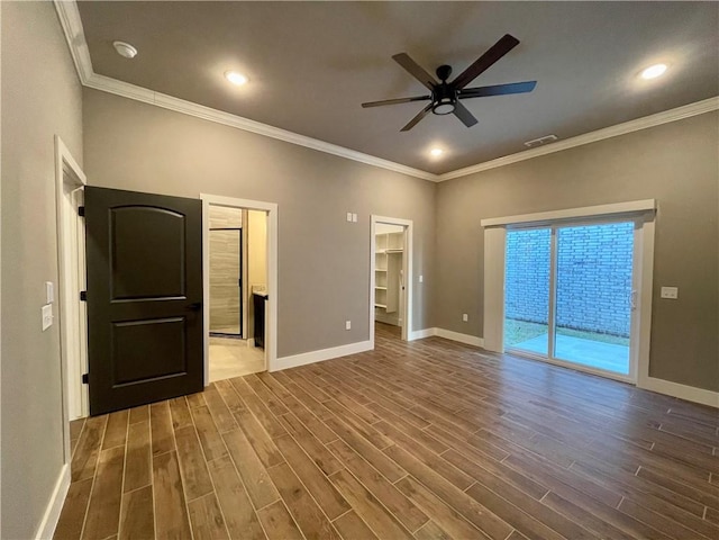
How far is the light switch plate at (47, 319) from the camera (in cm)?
156.9
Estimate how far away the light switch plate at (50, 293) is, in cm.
162.1
